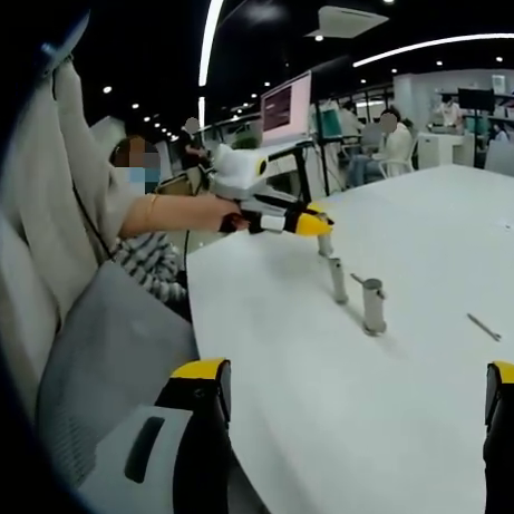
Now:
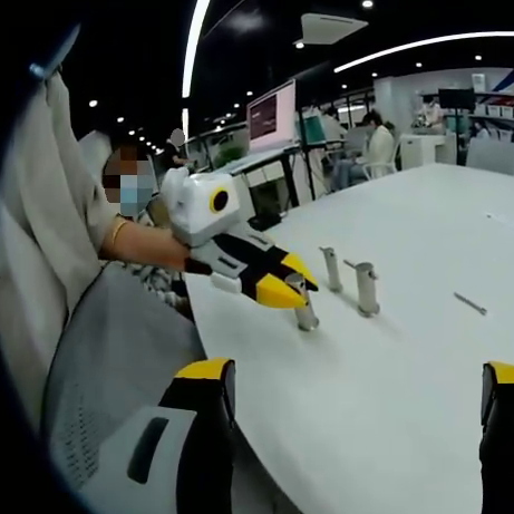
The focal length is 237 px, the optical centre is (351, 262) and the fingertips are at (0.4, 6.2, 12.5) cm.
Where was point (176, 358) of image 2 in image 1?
[172, 361]
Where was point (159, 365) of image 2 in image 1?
[154, 368]
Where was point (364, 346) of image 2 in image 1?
[367, 368]
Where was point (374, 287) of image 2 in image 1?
[381, 305]
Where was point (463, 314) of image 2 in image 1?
[475, 337]
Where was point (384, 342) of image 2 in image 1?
[389, 363]
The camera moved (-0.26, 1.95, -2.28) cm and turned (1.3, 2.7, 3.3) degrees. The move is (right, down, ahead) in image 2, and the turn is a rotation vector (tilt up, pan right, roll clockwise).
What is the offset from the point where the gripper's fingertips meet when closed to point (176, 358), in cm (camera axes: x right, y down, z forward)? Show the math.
In image 1: (172, 361)
Lens distortion: too large to triangulate
Depth ≈ 21.7 cm
Right of the camera ≈ -21.8 cm
Down from the camera ≈ 11.9 cm
From the fingertips = (right, down, depth) - fingertips = (-21.8, 11.9, 21.7) - (0.4, 6.2, 12.5) = (-22.2, 5.7, 9.2) cm
Between the fingers? no
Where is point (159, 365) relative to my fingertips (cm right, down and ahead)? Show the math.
In image 1: (154, 368)
Lens distortion: too large to triangulate
Depth ≈ 18.2 cm
Right of the camera ≈ -21.6 cm
Down from the camera ≈ 11.6 cm
From the fingertips = (right, down, depth) - fingertips = (-21.6, 11.6, 18.2) - (0.4, 6.2, 12.5) = (-22.0, 5.4, 5.7) cm
Between the fingers? no
